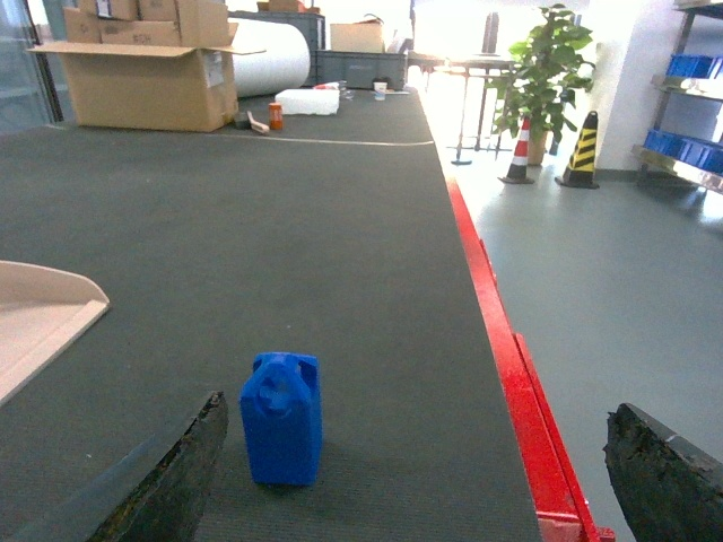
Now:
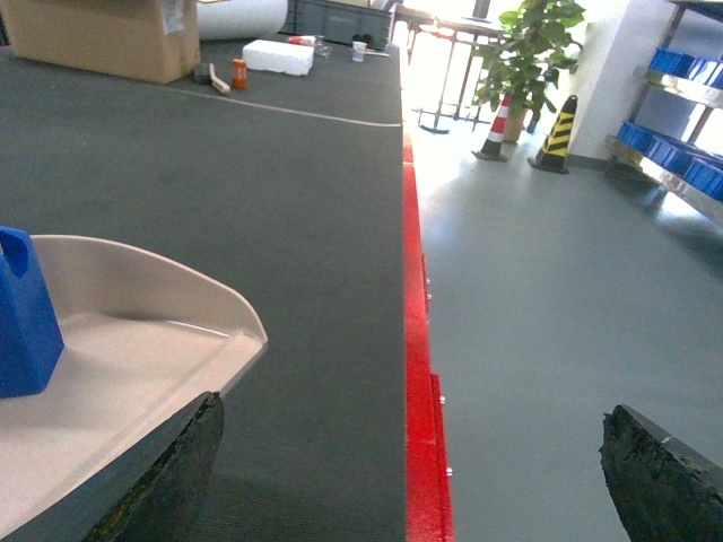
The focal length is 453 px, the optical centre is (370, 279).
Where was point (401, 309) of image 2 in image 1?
[469, 284]
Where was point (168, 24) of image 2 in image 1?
[210, 78]
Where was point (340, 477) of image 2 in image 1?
[443, 419]
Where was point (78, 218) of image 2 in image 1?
[153, 235]
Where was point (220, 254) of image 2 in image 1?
[287, 253]
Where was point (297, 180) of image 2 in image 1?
[345, 192]
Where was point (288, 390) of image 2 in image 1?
[375, 352]
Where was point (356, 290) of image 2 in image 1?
[422, 272]
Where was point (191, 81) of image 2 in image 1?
[232, 128]
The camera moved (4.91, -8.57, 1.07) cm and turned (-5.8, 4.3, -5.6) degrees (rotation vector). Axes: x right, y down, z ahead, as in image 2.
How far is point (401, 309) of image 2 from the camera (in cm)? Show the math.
Match in image 1: (469, 284)
Lens distortion: small
With the camera's turn undone = (469, 284) rotated by (5.8, -4.3, 5.6) degrees = (435, 246)
Disparity in y = 246 - 309 = -63 px
Pixels from centre = 246 - 279 = -33 px
Depth = (focal length * move down - pixels from centre * move ahead) / disparity = (453 * (-8.57) - (-33) * 1.07) / (-63) = (-3882.21 - (-35.31)) / (-63) = -3846.9 / (-63) = 61.1 cm
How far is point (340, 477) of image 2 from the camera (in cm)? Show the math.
Match in image 1: (443, 419)
Lens distortion: small
With the camera's turn undone = (443, 419) rotated by (5.8, -4.3, 5.6) degrees = (396, 374)
Disparity in y = 374 - 477 = -103 px
Pixels from centre = 374 - 279 = 95 px
Depth = (focal length * move down - pixels from centre * move ahead) / disparity = (453 * (-8.57) - 95 * 1.07) / (-103) = (-3882.21 - 101.65) / (-103) = -3983.86 / (-103) = 38.7 cm
